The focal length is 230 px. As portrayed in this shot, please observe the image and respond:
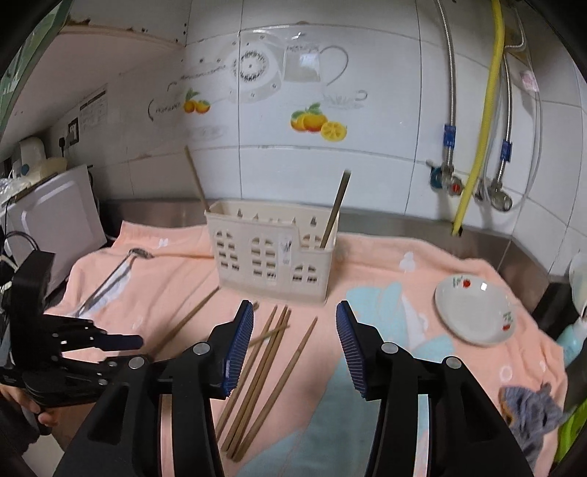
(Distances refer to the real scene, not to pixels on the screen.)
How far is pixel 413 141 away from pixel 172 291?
0.51 meters

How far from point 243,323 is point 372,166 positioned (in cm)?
36.7

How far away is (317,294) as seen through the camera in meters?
0.35

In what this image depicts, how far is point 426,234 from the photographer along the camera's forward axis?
1.274 ft

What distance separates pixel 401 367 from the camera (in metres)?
0.07

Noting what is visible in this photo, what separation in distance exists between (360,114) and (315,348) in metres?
0.38

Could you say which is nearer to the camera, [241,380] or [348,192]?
[241,380]

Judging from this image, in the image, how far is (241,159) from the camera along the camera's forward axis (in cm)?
40.3

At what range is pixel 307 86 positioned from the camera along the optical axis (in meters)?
0.31

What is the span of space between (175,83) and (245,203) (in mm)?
317

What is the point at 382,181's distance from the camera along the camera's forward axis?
0.38 m

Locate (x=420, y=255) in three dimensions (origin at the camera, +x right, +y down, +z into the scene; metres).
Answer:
(0.253, 0.012, 0.399)

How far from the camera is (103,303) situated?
31.9 cm

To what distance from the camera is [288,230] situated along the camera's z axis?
0.29 m

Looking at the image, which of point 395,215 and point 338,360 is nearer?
point 338,360

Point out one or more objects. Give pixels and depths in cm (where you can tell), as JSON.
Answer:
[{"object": "white saucer", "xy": [475, 310], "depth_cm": 30.8}, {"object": "peach towel", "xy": [385, 264], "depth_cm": 42.3}, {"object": "beige utensil holder", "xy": [273, 253], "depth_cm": 31.5}, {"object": "metal spoon", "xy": [141, 253], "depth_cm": 41.6}, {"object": "grey cloth", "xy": [528, 415]}, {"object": "white appliance", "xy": [55, 228]}]

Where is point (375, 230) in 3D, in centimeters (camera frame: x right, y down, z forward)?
(15.5, -3.7, 40.4)

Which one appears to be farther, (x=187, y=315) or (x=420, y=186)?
(x=420, y=186)
